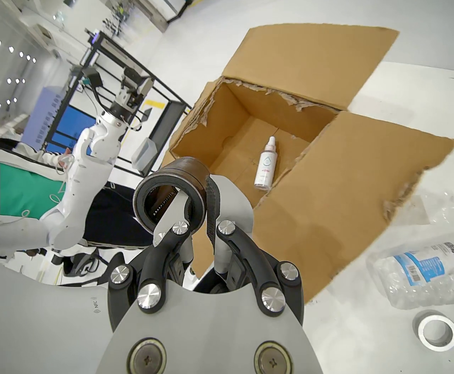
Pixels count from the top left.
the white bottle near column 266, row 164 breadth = 41 mm
